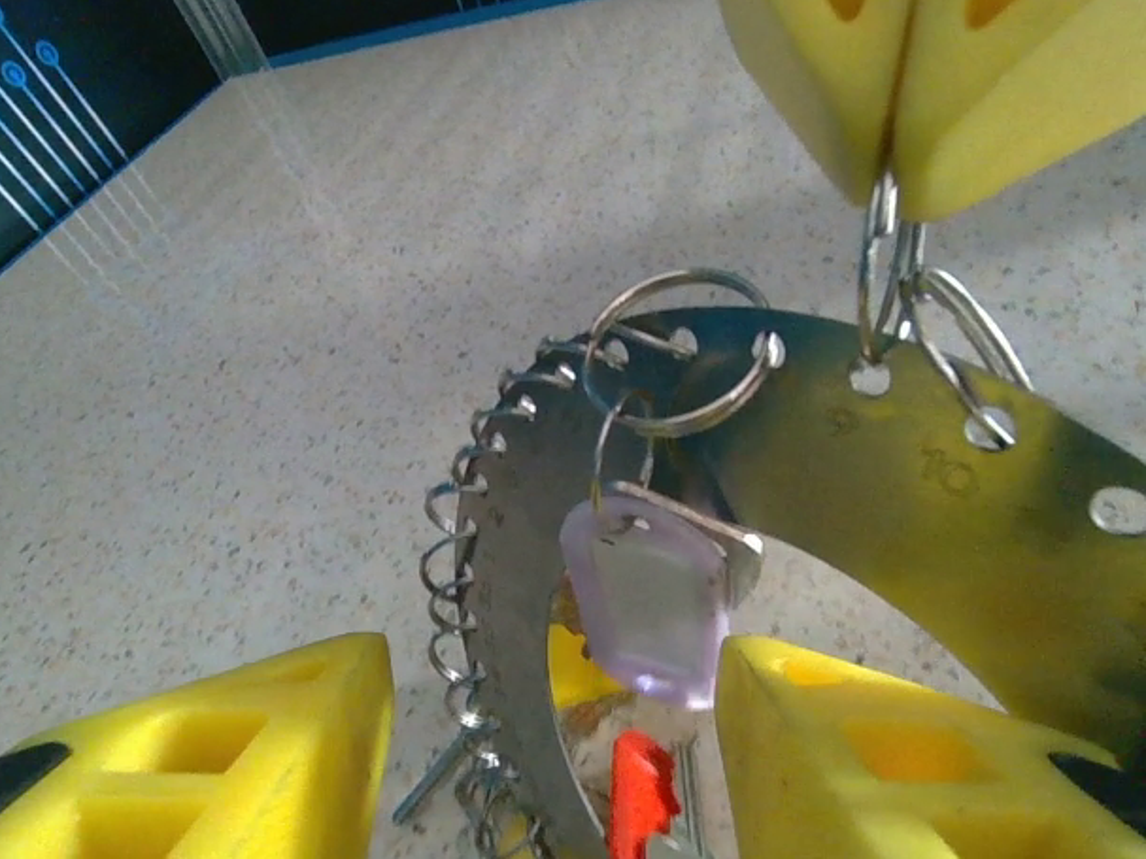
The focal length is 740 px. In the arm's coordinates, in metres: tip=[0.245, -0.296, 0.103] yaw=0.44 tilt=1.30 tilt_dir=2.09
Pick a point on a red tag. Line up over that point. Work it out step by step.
Red tag: at (644, 797)
Spot straight below the gripper: (645, 826)
Error right in the picture: about 0.000 m
Error up in the picture: about 0.005 m
Picture right, in the arm's axes = (cos(yaw), sin(yaw)) = (cos(0.44), sin(0.44)) = (0.905, 0.426)
Picture up, in the arm's axes = (-sin(yaw), cos(yaw)) = (-0.426, 0.905)
Move = error right * picture right + error up * picture up = 0.000 * (0.905, 0.426) + 0.005 * (-0.426, 0.905) = (-0.002, 0.005) m
New position = tip + move = (0.245, -0.296) + (-0.002, 0.005) = (0.243, -0.291) m
Length of the move = sqrt((-0.002)^2 + 0.005^2) = 0.005 m
Lined up already (within 0.02 m)? 0.005 < 0.02, so yes
